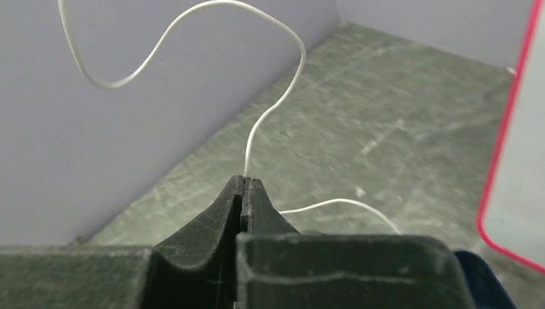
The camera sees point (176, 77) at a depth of 64.5cm.
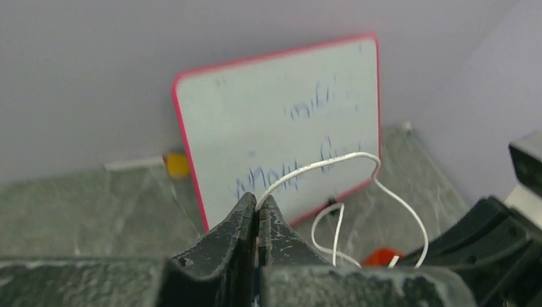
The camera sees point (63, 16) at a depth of 39.5cm.
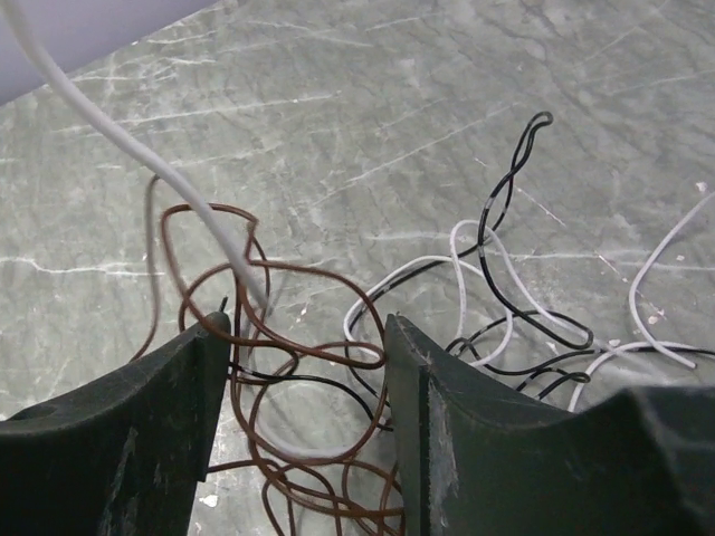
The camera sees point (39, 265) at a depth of 26.1cm.
